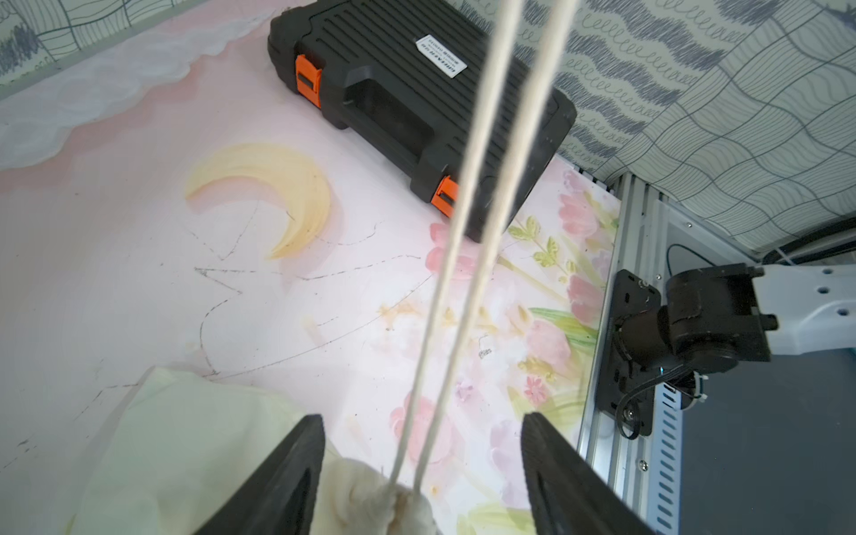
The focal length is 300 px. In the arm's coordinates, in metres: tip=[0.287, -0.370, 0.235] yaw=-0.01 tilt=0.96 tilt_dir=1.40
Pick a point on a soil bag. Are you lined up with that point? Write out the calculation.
Soil bag: at (185, 440)
Going straight down, the gripper lands at: (370, 427)
Offset right in the picture ≈ -0.152 m
Offset up in the picture ≈ -0.010 m
Picture right, in the arm's axes = (cos(yaw), sin(yaw)) = (cos(-0.01), sin(-0.01)) = (1.000, -0.010)
Picture up, in the arm's axes = (-sin(yaw), cos(yaw)) = (0.010, 1.000)
Move = offset right × picture right + offset up × picture up = -0.152 × (1.000, -0.010) + (-0.010) × (0.010, 1.000) = (-0.152, -0.008) m
Goal = tip + move = (0.287, -0.370) + (-0.152, -0.008) = (0.135, -0.378) m
Distance to move = √((-0.152)² + (-0.008)²) = 0.152 m
Lined up (within 0.02 m)? 0.152 ≥ 0.02, so no
